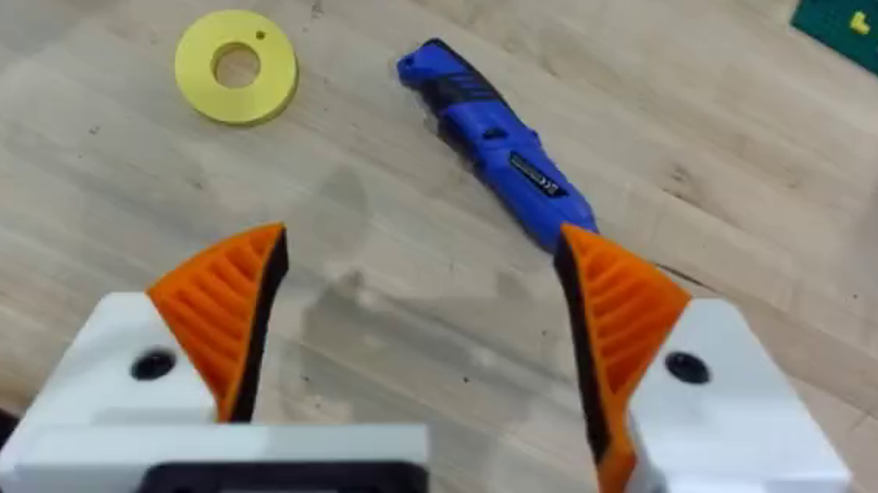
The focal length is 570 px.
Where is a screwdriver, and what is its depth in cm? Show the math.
Location: (492, 144)
Opposite edges: (472, 166), (523, 123)
Size in the image = √((523 - 472)² + (166 - 123)²) = 67 px
True size ≈ 5.0 cm
Distance from the camera = focal length × true size / size in the image = 570 × 5.0 / 67 = 42.5 cm
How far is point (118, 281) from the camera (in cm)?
41.5
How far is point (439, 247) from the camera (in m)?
0.448
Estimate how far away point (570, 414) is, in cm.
44.3
